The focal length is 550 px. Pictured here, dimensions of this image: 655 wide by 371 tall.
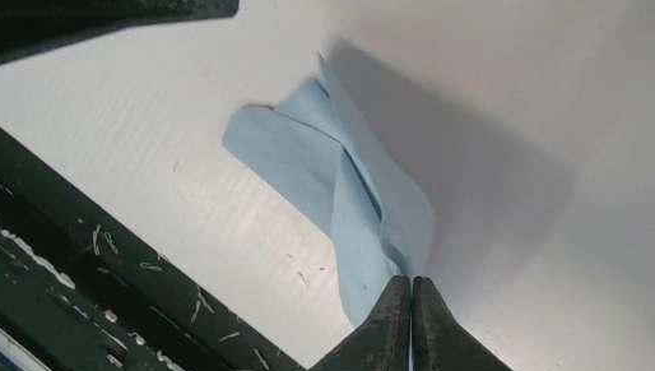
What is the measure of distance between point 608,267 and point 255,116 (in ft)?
0.519

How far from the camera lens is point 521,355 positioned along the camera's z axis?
0.212 m

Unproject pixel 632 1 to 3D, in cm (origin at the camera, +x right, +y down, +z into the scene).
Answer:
(11.1, -6.8, 18.9)

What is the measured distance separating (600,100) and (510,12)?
4.8cm

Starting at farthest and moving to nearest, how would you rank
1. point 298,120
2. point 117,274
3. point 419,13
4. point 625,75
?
point 117,274, point 298,120, point 419,13, point 625,75

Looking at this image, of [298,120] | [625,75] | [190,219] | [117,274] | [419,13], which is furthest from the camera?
[117,274]

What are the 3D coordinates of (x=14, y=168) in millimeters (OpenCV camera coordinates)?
(-153, -7, 300)

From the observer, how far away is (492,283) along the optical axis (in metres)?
0.215

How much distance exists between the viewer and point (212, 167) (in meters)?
0.255

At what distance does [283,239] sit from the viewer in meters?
0.246

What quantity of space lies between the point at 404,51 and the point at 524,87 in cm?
5.0

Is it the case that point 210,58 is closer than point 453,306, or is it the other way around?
point 453,306

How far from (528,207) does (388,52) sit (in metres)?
0.083

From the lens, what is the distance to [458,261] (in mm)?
219

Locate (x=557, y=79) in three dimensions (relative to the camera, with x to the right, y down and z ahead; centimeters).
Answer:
(8.7, -4.1, 20.0)

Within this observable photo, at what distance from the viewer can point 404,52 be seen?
0.221 metres

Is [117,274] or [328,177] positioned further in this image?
[117,274]

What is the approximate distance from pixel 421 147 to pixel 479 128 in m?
0.025

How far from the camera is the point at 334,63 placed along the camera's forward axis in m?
0.231

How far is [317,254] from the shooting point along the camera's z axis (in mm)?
241

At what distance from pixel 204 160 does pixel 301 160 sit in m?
0.047

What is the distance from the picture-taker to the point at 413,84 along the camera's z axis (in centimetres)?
22.0

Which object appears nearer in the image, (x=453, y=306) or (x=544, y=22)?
(x=544, y=22)
